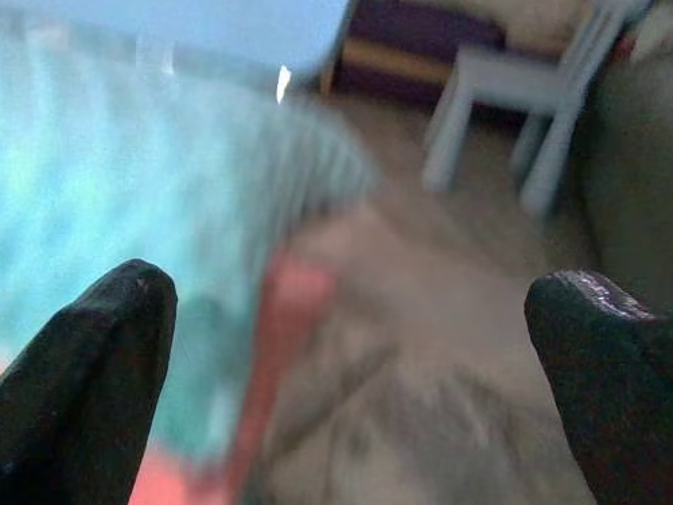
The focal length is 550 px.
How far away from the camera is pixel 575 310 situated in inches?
3.46

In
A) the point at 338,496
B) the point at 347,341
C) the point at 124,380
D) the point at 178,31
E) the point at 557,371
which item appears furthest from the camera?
the point at 347,341

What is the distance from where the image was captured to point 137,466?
89mm

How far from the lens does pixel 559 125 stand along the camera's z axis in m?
1.302

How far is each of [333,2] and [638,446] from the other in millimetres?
330

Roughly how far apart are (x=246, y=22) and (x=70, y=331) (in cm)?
33.1

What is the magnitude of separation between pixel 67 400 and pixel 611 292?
8.0 cm

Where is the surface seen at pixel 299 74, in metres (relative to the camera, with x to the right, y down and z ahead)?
(-0.025, -0.119, 0.365)

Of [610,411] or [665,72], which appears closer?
[610,411]

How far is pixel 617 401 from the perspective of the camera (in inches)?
3.02

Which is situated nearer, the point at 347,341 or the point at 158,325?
the point at 158,325

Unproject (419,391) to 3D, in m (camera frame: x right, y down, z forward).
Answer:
(0.122, 0.207, 0.824)

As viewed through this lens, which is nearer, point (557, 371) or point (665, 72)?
point (557, 371)

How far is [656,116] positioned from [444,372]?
1.807ft

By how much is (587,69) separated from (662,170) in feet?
1.663

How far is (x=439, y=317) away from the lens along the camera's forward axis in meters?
0.966

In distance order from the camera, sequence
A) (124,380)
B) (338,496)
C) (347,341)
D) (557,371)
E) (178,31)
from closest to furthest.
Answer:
1. (124,380)
2. (557,371)
3. (178,31)
4. (338,496)
5. (347,341)

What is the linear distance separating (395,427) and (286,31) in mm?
576

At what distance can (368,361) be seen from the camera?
2.800 feet

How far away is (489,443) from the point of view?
0.769m

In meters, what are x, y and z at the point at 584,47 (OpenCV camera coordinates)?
(0.594, -0.491, 1.337)

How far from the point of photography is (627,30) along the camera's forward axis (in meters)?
1.197

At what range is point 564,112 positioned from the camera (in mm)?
1286
